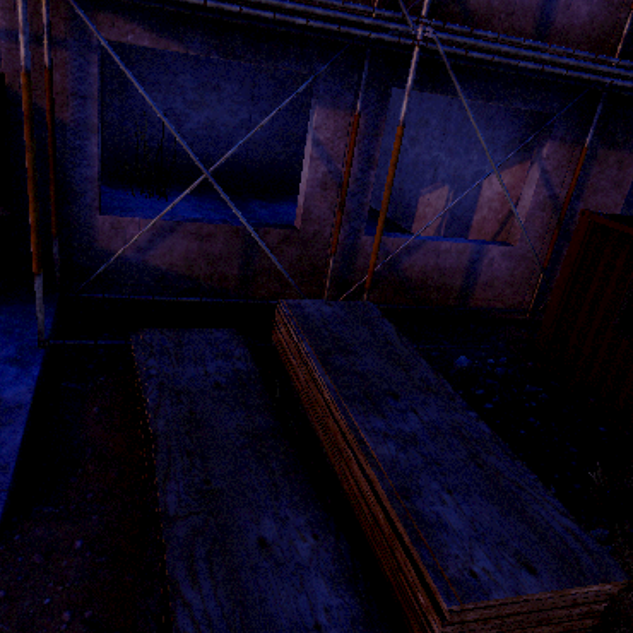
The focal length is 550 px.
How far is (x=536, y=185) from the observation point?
941 cm

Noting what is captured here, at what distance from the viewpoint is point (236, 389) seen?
5.47 m

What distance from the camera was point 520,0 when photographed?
8074 millimetres

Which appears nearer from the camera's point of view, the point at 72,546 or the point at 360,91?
the point at 72,546

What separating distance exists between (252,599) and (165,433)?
5.84 feet

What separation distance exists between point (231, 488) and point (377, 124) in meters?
6.02

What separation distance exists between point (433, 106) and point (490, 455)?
36.7 ft

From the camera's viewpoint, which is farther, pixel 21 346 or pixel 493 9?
pixel 493 9

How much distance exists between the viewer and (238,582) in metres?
3.37

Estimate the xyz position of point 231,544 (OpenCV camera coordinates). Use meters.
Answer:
(-0.57, 1.55, 3.63)

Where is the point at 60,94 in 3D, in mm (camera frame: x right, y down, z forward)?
(-3235, -2781, 6916)

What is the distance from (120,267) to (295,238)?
8.71 ft

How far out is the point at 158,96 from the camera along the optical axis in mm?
14436

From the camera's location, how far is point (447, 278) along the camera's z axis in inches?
381

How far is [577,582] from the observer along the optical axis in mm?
3204

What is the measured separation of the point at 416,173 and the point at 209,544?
12.2 m

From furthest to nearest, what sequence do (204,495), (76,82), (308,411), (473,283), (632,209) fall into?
(632,209) → (473,283) → (76,82) → (308,411) → (204,495)

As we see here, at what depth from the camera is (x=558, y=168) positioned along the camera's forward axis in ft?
30.8

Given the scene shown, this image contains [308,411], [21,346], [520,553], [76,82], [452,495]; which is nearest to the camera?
[520,553]

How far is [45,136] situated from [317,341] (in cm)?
456

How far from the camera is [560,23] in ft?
27.5

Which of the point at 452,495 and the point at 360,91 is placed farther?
the point at 360,91

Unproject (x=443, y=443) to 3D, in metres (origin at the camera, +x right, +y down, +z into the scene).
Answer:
(1.00, 1.01, 4.32)
